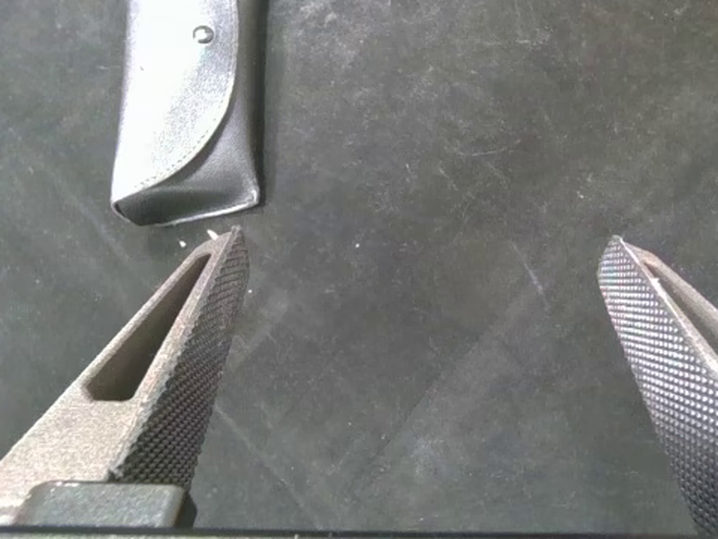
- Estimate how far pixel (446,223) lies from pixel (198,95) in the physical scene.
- 138mm.
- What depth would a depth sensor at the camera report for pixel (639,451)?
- 195mm.
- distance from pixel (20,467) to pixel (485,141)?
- 213mm.
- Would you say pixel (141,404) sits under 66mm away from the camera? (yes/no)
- No.
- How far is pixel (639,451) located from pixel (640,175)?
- 120mm.
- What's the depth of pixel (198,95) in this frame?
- 245mm.
